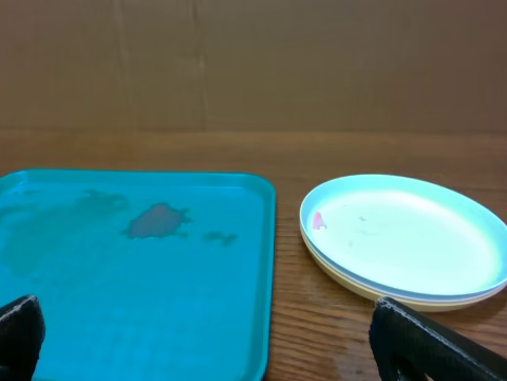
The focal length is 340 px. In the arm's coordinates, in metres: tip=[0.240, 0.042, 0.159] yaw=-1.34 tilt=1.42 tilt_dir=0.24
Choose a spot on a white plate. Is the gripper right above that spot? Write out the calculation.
White plate: at (404, 234)
Spot straight below the gripper: below the image
Error right in the image: about 0.187 m
Error up in the image: about 0.202 m
Image right, in the arm's axes = (cos(yaw), sin(yaw)) = (cos(-1.34), sin(-1.34)) = (0.229, -0.973)
Image up, in the arm's axes = (-sin(yaw), cos(yaw)) = (0.973, 0.229)
Move = error right * image right + error up * image up = 0.187 * (0.229, -0.973) + 0.202 * (0.973, 0.229) = (0.239, -0.136) m
New position = tip + move = (0.240, 0.042) + (0.239, -0.136) = (0.479, -0.094) m
Distance to move = sqrt(0.239^2 + (-0.136)^2) = 0.275 m
Lined up (within 0.02 m)? 0.275 >= 0.02, so no
